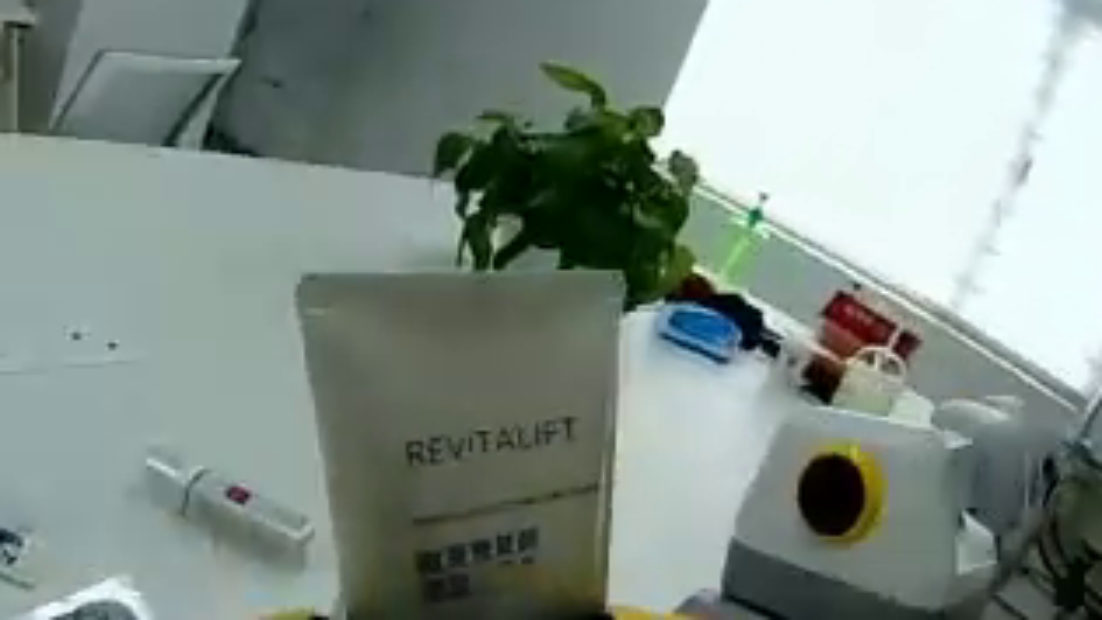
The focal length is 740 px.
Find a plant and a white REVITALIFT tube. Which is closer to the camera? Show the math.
Plant: pixel (585, 194), depth ≈ 92.6 cm
White REVITALIFT tube: pixel (467, 387), depth ≈ 11.3 cm
Depths: 11.3 < 92.6
Closer to the camera: white REVITALIFT tube
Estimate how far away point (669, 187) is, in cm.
99.7
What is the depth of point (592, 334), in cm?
12.3
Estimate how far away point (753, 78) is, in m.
2.306
